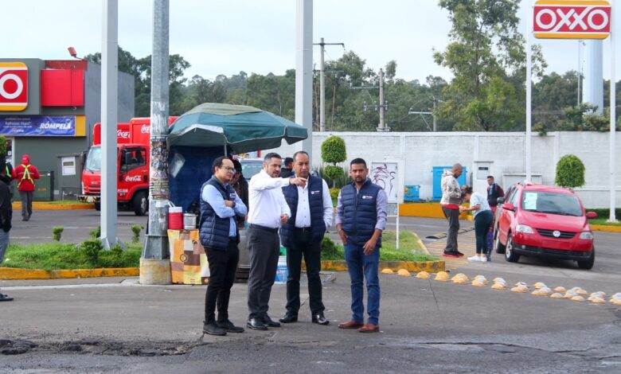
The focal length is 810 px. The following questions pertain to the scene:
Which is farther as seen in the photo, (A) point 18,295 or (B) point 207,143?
(B) point 207,143

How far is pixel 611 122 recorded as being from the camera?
3045cm

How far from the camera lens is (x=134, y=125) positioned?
2744 centimetres

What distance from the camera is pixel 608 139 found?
36.0 meters

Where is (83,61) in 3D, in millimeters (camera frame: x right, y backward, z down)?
(-10641, -37938, -5891)

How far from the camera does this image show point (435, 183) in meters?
36.9

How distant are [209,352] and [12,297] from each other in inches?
183

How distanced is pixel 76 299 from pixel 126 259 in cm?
291

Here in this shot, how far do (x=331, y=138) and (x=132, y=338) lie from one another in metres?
28.0

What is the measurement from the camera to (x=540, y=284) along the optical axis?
13375 mm

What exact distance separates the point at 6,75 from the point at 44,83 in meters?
1.56

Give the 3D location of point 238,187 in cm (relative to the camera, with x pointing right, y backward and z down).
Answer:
(-128, -1430, 1)

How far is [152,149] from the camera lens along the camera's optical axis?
12727 mm

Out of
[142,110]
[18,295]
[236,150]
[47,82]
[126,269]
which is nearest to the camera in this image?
[18,295]

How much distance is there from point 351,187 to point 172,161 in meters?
7.98

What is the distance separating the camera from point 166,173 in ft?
41.7

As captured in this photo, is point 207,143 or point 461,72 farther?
point 461,72

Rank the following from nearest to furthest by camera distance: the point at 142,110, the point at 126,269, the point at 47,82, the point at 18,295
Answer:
the point at 18,295 → the point at 126,269 → the point at 47,82 → the point at 142,110

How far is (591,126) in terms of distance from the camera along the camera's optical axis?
36.4 metres

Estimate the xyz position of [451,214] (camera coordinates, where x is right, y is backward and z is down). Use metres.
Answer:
(3.02, -17.28, 0.59)

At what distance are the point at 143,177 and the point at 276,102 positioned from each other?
3976 cm

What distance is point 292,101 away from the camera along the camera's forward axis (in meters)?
65.9

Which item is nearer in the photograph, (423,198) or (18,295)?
(18,295)
